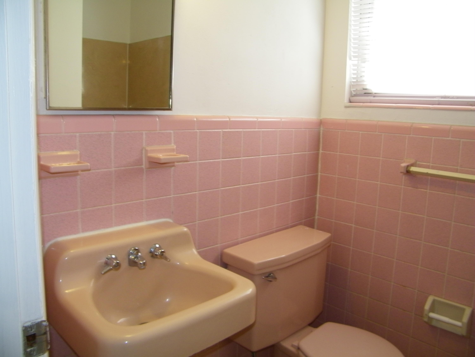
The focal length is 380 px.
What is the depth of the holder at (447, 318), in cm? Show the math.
Endpoints: (424, 308), (469, 322)
Physical size ≈ 19.2 cm
Apparent size = √((469 - 424)² + (322 - 308)²) = 47 px
Depth = focal length · physical size / apparent size = 380 · 19.2 / 47 = 155.2 cm
